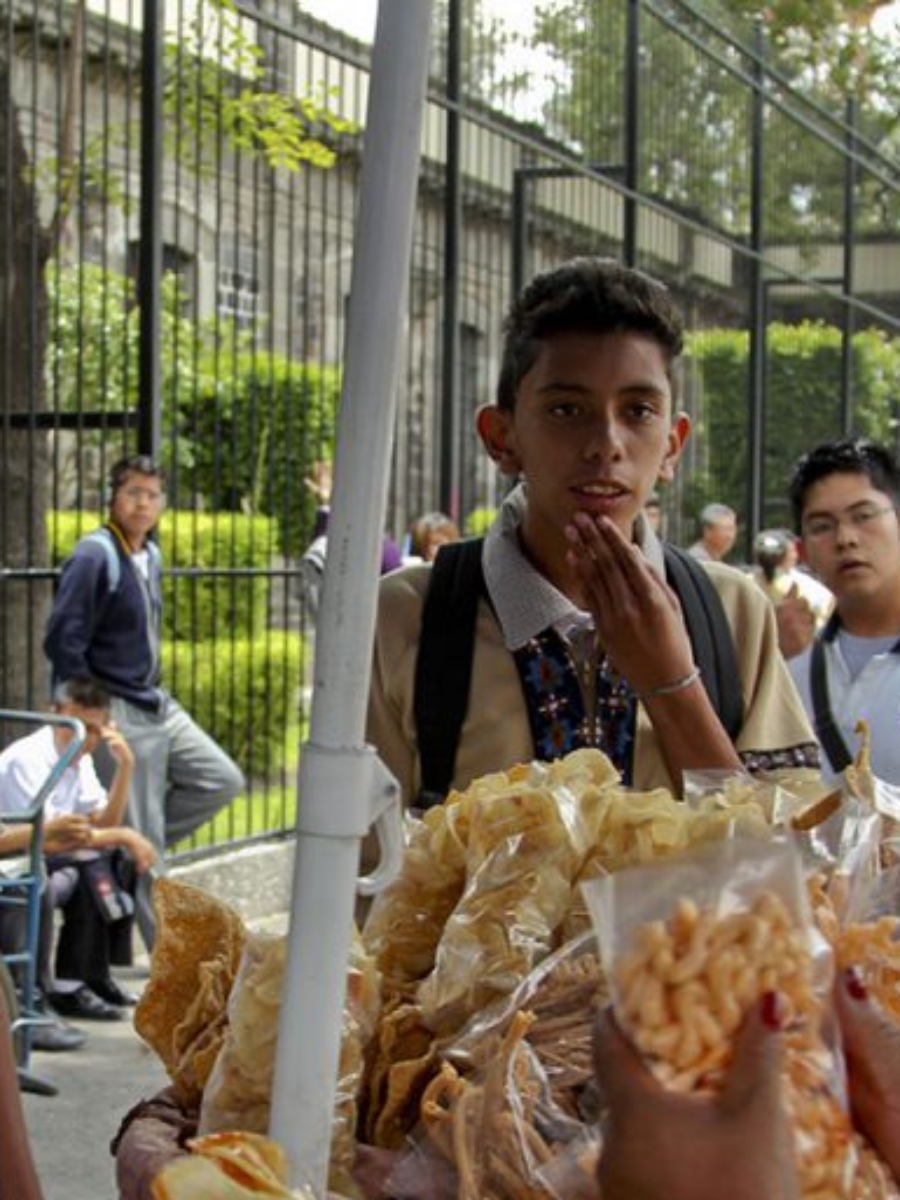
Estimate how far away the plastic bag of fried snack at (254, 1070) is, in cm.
200.4
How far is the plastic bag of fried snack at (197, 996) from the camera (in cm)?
224.4
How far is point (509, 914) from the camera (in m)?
2.123
